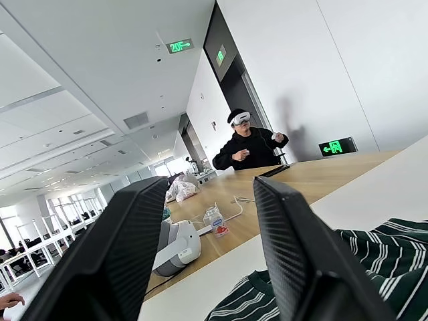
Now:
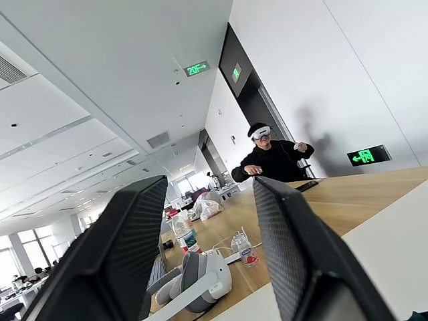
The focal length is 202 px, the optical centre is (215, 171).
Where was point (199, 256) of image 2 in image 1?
[171, 225]
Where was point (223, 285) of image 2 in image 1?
[192, 251]
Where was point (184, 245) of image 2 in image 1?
hidden
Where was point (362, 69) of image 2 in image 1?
[339, 61]
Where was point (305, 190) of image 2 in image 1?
[277, 172]
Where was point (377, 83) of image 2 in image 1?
[351, 76]
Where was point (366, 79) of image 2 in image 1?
[342, 72]
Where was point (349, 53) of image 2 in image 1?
[329, 44]
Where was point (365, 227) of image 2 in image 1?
[325, 200]
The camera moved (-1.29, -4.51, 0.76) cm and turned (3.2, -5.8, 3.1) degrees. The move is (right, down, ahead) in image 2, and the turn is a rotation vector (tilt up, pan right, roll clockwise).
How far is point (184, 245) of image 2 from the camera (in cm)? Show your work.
Same point in image 1: hidden, so can't triangulate
Depth ≈ 79.8 cm
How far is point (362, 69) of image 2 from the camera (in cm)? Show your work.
Same point in image 1: (339, 61)
Lens distortion: small
Corrected for the turn = (339, 61) rotated by (-3.2, 5.8, -3.1) degrees = (358, 61)
Disparity in y = 61 − 69 = -8 px, too small to triangulate
Depth ≈ 113.4 cm
